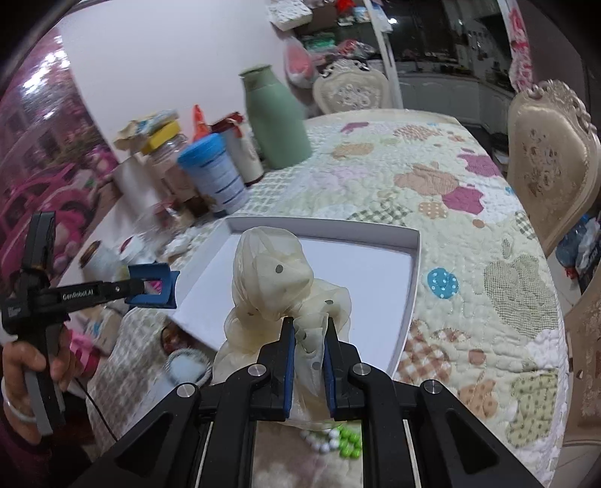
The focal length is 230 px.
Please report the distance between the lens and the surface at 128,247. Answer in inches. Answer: That's 13.5 in.
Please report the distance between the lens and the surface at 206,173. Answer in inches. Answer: That's 16.4 in.
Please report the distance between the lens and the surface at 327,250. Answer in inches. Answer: That's 12.8 in.
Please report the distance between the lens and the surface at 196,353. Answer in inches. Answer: That's 10.0 in.
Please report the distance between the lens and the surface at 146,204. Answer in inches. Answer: That's 18.5 in.
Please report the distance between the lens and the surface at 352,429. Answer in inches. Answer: That's 6.8 in.
